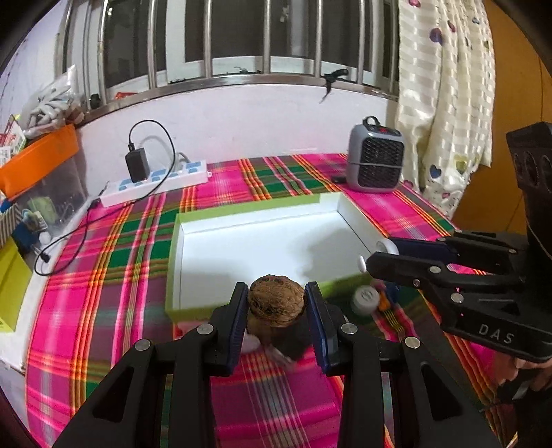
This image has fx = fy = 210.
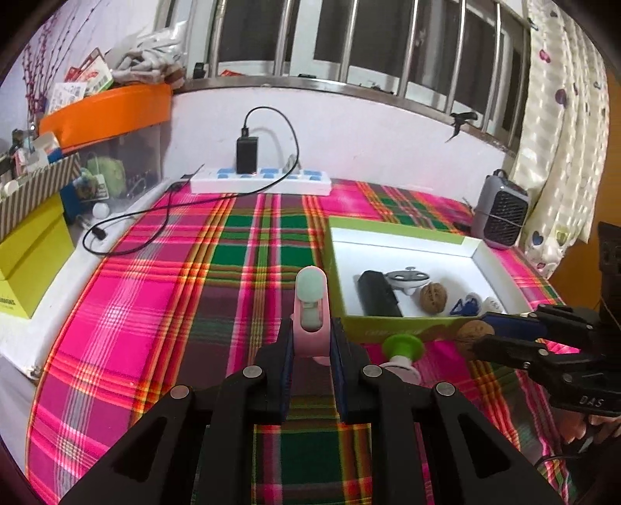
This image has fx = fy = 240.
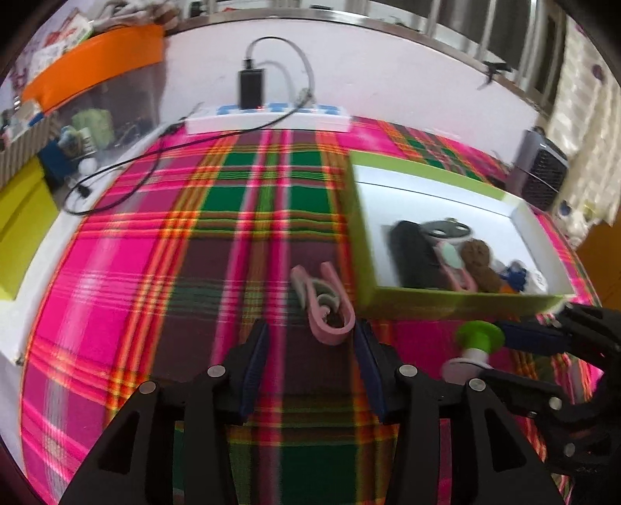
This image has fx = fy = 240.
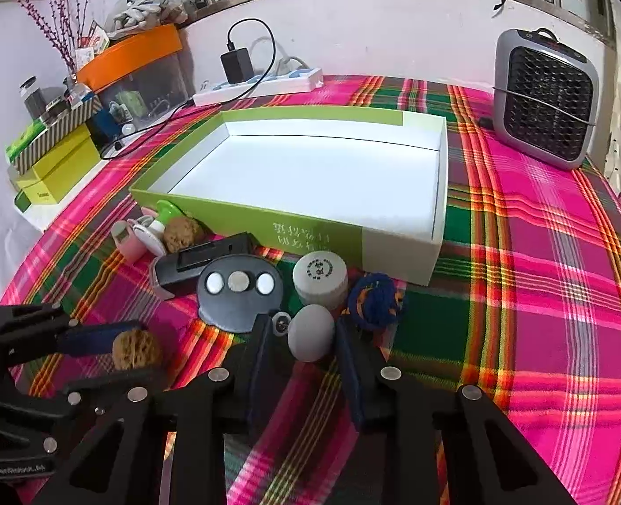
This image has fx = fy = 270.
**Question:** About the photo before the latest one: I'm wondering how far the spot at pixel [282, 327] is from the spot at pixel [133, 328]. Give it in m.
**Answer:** 0.097

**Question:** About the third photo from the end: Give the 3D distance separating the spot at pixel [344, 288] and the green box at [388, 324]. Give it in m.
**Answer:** 0.072

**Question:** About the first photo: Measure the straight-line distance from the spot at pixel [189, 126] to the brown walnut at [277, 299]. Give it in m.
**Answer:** 0.487

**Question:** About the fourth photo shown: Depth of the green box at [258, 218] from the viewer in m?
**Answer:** 0.149

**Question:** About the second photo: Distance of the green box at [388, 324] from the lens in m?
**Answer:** 0.168

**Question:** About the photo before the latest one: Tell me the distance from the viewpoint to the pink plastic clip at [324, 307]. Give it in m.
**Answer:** 0.130

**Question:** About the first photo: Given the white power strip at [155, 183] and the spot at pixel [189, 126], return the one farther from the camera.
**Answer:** spot at pixel [189, 126]

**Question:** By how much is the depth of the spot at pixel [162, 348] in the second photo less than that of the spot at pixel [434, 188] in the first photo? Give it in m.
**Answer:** 0.436

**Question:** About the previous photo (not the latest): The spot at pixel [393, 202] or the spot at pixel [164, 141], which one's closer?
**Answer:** spot at pixel [393, 202]

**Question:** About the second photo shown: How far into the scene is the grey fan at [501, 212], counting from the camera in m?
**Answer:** 0.318

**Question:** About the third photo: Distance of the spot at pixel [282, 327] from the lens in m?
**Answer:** 0.130

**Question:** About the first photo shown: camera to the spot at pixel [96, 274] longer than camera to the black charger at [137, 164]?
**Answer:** no

